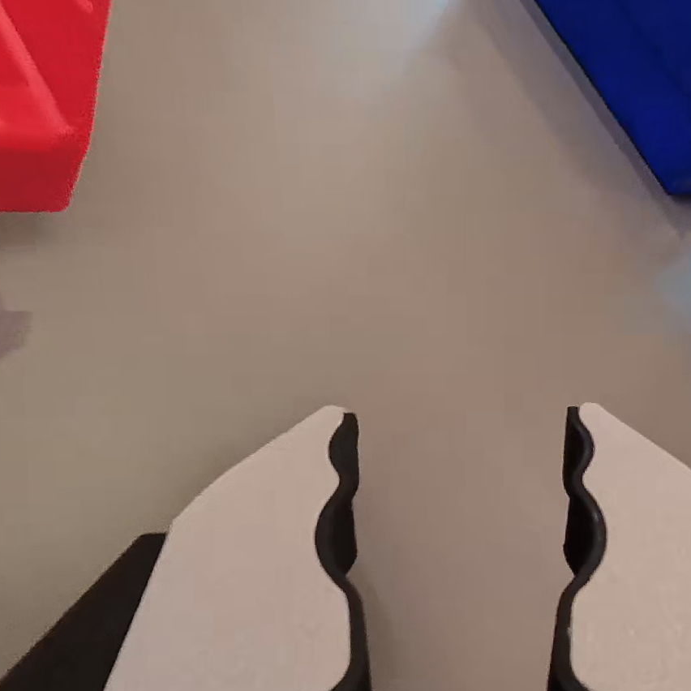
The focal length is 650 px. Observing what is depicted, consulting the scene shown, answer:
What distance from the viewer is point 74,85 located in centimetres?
17.3

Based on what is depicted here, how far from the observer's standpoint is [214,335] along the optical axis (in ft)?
0.74

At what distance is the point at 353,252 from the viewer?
11.06 inches

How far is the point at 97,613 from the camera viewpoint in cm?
8.2

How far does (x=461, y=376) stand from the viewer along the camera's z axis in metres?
0.27

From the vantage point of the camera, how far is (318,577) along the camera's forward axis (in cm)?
8.3

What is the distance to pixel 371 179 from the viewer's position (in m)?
0.32

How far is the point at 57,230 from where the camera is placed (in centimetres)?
22.3

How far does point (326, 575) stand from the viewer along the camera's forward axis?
0.08 meters
